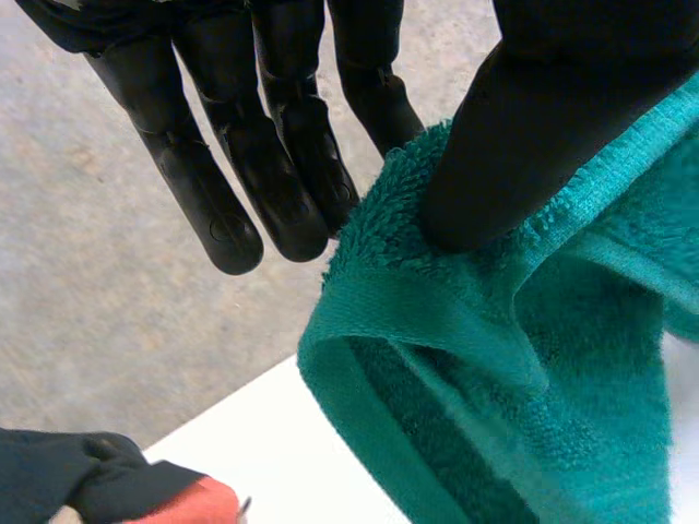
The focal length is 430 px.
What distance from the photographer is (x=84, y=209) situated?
0.580m

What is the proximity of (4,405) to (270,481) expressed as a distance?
1.334ft

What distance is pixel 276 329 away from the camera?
70.6 cm

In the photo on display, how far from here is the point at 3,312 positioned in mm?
562

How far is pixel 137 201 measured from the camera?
603 millimetres

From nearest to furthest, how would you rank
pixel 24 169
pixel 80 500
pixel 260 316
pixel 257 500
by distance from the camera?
pixel 80 500
pixel 257 500
pixel 24 169
pixel 260 316

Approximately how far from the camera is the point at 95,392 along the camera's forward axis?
617 mm

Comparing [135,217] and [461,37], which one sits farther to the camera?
[461,37]

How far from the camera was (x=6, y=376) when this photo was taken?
0.573m

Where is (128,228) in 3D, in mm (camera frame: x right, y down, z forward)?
(-314, -52, 603)

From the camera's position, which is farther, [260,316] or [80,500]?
[260,316]

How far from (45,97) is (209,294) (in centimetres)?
33.3

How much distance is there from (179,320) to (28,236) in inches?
8.79

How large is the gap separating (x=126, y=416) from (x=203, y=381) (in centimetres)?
11.9

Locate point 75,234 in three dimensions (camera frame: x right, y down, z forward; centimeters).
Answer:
(-37.5, -4.3, 58.1)

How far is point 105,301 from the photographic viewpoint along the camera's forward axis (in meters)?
0.605

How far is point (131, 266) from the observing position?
61.2 centimetres

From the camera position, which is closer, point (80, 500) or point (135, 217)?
point (80, 500)

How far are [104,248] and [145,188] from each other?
0.102m

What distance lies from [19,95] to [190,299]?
33.9cm

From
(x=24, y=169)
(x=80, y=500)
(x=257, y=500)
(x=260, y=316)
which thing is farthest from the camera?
(x=260, y=316)

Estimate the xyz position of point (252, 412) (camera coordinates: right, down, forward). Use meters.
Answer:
(-0.138, 0.208, 0.605)

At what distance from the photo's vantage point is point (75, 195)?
575 millimetres
